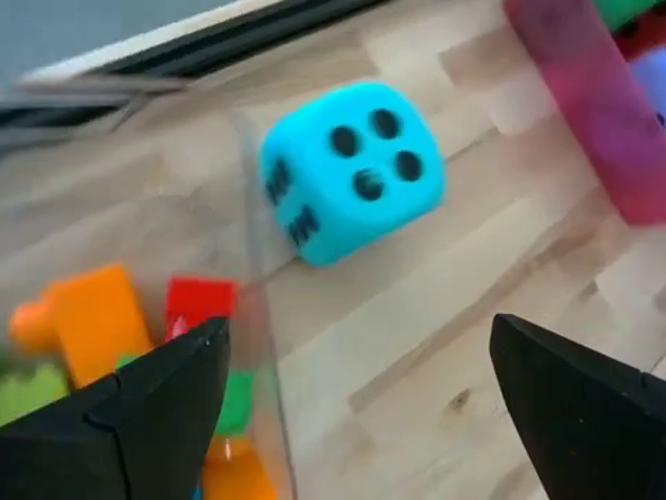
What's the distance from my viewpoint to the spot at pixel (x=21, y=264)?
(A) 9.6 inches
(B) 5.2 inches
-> A
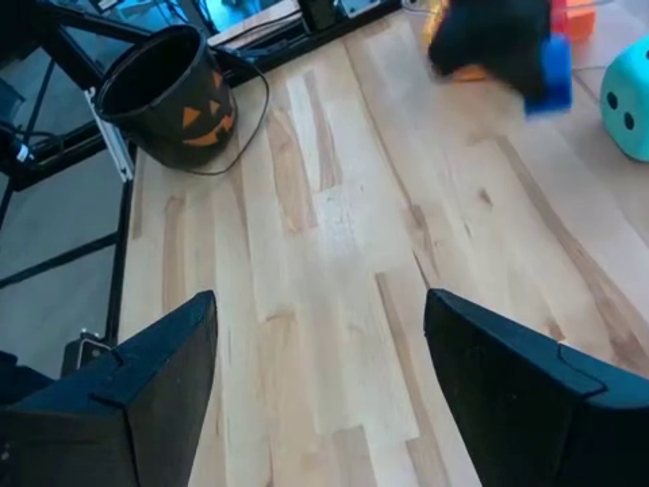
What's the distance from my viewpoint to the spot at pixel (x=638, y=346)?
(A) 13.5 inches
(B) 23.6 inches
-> A
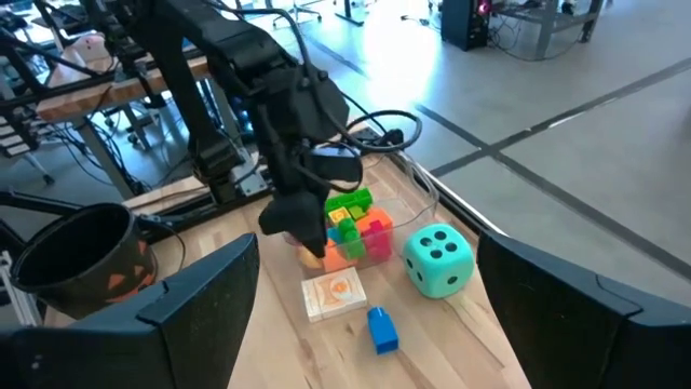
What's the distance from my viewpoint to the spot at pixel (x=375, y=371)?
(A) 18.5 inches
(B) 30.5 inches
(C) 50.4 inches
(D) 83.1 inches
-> A
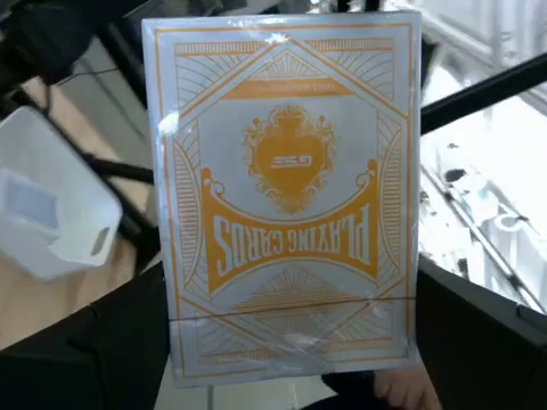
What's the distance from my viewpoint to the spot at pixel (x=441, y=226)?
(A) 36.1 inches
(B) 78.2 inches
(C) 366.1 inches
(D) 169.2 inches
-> D
